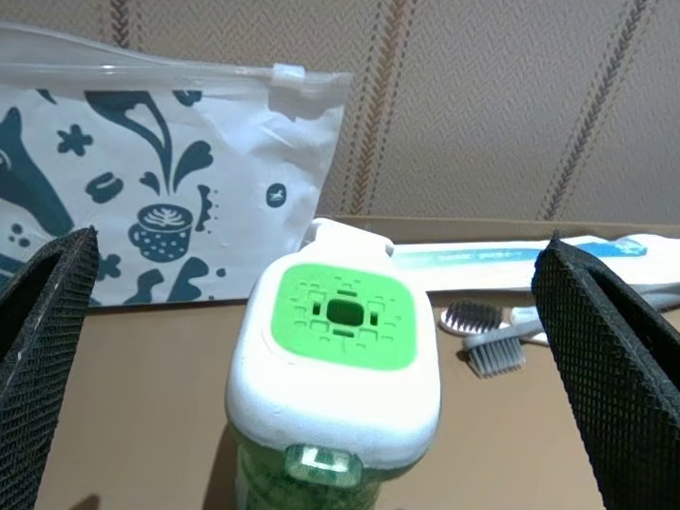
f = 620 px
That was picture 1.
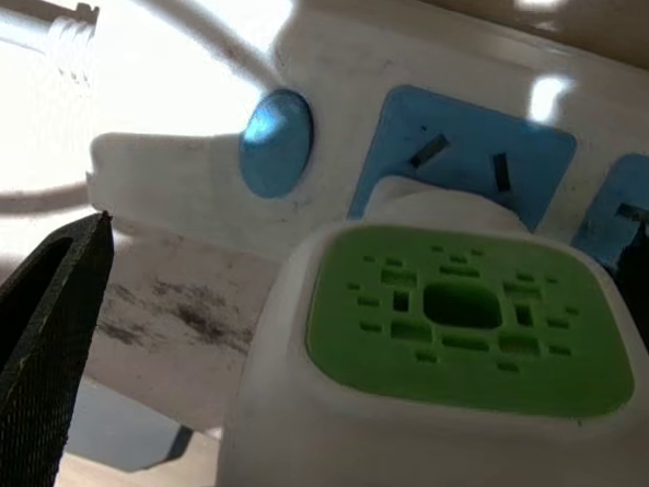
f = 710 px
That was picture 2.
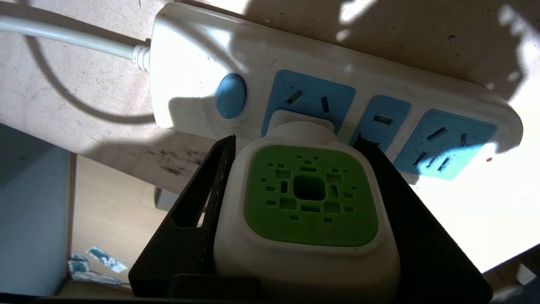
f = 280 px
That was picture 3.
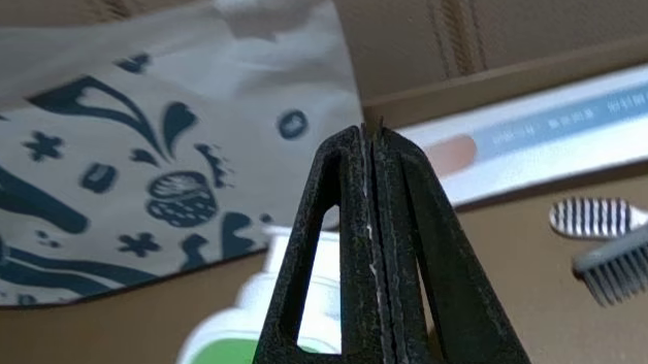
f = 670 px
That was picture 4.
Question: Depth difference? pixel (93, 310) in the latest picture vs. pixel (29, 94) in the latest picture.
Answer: about 6.5 cm

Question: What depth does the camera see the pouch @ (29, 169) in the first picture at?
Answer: about 22.1 cm

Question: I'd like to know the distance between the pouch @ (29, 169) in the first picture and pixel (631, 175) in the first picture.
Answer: about 34.6 cm

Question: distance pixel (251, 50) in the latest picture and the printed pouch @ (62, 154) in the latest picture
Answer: about 7.6 cm

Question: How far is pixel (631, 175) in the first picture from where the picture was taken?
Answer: about 40.1 cm

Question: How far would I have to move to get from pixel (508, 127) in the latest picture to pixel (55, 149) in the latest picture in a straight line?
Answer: about 16.2 cm

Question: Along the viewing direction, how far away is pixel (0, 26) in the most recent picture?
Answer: about 27.1 cm

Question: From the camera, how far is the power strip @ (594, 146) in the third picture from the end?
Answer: about 12.8 cm

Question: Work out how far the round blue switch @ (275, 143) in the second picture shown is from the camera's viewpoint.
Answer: about 13.2 cm

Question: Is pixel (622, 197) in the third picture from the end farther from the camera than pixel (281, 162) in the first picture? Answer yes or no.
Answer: no

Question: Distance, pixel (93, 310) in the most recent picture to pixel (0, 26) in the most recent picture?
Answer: about 12.4 cm

